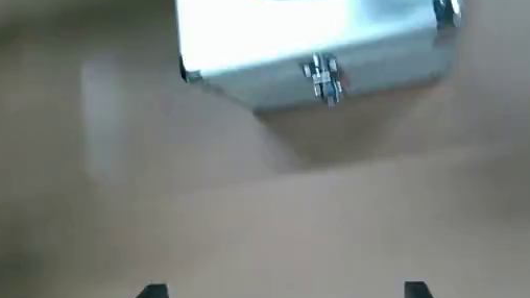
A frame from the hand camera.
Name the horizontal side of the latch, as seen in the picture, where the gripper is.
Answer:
left
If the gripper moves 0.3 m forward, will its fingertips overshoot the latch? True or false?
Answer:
True.
